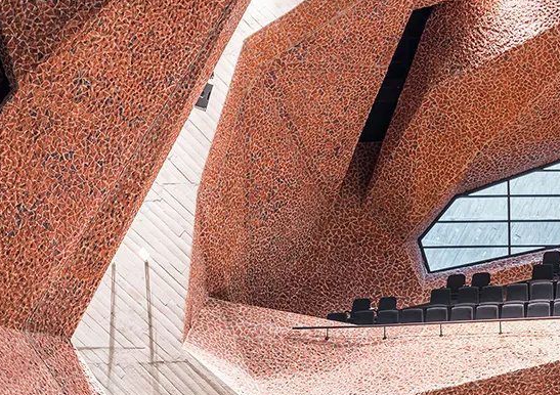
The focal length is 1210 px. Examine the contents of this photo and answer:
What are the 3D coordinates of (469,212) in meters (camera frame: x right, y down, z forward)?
(3.41, 0.27, 21.60)

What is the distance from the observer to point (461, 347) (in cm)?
1666

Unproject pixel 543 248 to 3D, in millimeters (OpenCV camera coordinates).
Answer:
(4748, 925, 21529)

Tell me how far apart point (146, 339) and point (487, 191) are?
8128 mm

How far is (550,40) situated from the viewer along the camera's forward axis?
1848 centimetres

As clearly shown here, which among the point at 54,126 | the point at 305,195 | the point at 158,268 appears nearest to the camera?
the point at 54,126

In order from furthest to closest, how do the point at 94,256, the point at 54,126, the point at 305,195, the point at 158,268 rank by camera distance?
the point at 305,195
the point at 158,268
the point at 94,256
the point at 54,126

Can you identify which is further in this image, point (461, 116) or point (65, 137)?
point (461, 116)

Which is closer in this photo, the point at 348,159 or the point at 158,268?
the point at 158,268

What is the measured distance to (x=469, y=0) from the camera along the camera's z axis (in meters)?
18.6

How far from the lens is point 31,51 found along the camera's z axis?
353 inches

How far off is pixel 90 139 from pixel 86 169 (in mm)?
310

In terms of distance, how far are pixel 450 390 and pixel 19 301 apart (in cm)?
709

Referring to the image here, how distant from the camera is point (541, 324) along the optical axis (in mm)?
16619

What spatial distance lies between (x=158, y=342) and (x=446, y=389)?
12.6 ft

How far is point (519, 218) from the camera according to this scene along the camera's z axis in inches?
850

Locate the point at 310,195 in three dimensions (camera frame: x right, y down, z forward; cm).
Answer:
(49, -2, 1907)

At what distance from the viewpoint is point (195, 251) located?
16504mm

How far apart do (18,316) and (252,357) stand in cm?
683

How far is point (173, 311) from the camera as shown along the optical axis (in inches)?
632

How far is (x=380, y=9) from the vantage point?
16701 mm

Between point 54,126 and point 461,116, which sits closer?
point 54,126

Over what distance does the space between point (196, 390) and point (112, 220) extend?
5.31 m
